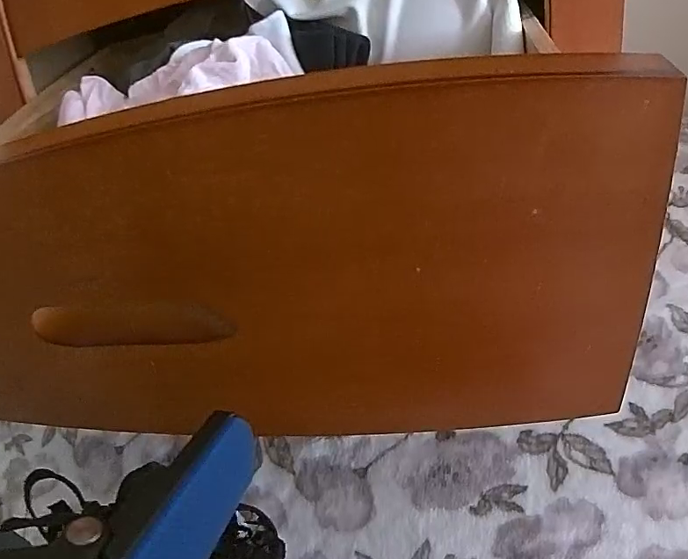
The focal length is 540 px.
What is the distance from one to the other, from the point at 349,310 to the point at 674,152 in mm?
110

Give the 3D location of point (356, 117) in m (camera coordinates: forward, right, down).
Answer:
(0.132, 0.002, -0.040)

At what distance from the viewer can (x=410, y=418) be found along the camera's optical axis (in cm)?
21.1

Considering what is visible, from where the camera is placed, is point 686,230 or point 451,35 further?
point 686,230

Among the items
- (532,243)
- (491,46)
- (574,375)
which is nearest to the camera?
(532,243)

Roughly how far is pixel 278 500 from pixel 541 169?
11.19 inches

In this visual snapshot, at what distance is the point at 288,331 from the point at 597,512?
0.736 ft

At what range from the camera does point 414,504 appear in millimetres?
314

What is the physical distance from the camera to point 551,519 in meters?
0.282

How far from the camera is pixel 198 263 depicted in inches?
6.71

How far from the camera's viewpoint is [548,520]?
282 millimetres

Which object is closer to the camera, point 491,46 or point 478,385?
point 478,385

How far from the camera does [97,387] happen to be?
22.7 centimetres

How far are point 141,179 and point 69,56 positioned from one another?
347mm

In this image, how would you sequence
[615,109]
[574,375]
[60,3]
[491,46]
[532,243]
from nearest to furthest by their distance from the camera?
[615,109] → [532,243] → [574,375] → [491,46] → [60,3]

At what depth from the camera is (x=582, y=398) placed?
0.634 ft

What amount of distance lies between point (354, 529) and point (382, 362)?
17.3cm

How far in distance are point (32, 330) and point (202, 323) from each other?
9.0 cm

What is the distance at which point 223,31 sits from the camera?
0.358m

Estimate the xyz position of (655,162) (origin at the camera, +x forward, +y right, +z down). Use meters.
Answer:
(0.125, 0.083, -0.032)

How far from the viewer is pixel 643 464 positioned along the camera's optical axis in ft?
0.946

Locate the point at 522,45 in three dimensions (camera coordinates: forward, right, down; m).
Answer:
(0.257, 0.091, -0.126)

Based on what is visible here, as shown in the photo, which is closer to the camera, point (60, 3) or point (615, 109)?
point (615, 109)
